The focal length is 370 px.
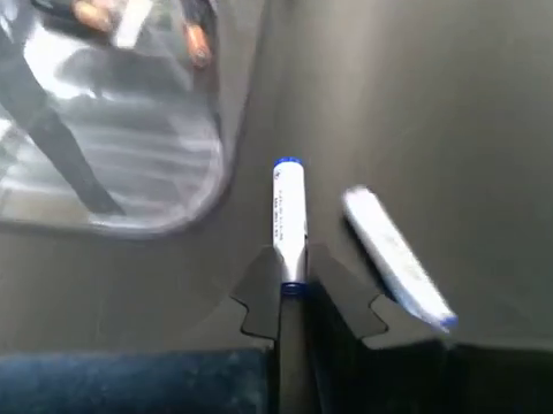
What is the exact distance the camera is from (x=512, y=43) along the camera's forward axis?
0.16 meters

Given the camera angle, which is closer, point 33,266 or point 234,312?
point 234,312

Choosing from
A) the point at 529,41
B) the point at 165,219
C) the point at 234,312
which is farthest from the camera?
the point at 529,41

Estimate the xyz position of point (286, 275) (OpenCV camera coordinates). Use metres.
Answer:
(0.002, 0.019, 0.102)

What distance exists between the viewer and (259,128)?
0.431ft

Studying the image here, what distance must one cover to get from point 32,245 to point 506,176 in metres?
0.15

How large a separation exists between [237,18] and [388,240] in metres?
0.12

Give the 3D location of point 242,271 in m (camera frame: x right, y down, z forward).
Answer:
(-0.010, 0.019, 0.106)

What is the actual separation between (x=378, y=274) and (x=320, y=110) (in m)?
0.06

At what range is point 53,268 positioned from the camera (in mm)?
104

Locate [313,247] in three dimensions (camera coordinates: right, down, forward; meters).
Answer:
(0.010, 0.011, 0.104)

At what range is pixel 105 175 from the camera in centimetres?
12.0

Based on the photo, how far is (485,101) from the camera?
0.14 metres

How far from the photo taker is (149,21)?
0.521 ft

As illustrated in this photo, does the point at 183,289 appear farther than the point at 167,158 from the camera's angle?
No

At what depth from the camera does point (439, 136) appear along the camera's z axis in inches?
5.19

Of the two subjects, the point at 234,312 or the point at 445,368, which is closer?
the point at 445,368

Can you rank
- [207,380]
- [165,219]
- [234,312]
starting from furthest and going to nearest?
[165,219] > [234,312] > [207,380]

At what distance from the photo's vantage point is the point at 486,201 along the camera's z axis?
0.392 feet

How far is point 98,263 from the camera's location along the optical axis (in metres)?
0.10

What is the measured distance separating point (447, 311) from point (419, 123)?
0.07 m

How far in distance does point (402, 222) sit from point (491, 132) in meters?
0.05

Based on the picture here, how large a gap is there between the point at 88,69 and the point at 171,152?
0.06 meters
